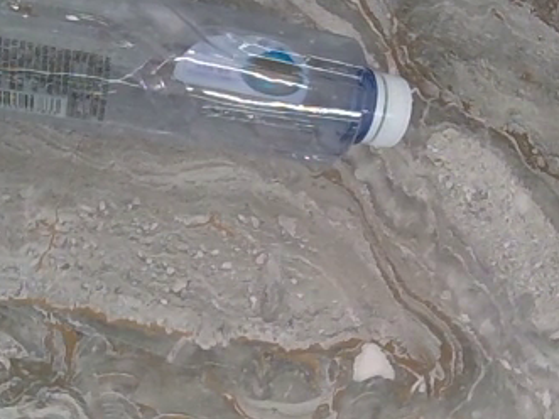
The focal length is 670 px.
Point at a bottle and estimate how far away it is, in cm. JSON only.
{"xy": [95, 53], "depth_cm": 22.6}
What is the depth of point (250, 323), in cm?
29.0
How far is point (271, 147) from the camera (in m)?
0.278
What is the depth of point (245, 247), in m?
0.294
